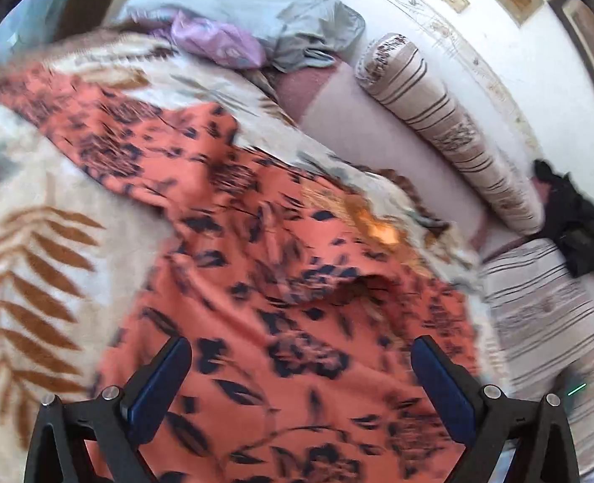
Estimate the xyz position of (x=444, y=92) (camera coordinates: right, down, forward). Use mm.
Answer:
(313, -332, 423)

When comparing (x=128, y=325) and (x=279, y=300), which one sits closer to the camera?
(x=128, y=325)

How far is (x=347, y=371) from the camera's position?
168 millimetres

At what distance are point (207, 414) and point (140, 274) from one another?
0.097 meters

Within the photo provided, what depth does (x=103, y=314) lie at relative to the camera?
0.113 meters

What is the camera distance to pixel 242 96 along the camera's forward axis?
0.447 meters

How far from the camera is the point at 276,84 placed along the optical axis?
1.732 ft

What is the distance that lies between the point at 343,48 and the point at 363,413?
0.821 meters

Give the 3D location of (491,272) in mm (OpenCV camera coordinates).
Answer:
(599, 82, 624)

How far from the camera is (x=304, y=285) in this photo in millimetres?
209

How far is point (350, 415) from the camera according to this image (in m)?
0.154

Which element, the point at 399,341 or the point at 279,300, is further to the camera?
the point at 399,341

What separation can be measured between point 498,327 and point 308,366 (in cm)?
67.8

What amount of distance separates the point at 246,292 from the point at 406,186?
528mm

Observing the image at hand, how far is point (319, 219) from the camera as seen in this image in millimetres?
278

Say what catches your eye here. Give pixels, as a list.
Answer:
- striped cushion [544, 305]
- black cloth [582, 225]
- grey pillow [268, 12]
- purple cloth [217, 42]

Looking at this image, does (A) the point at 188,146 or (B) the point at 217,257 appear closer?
(B) the point at 217,257

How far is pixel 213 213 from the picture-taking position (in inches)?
7.31
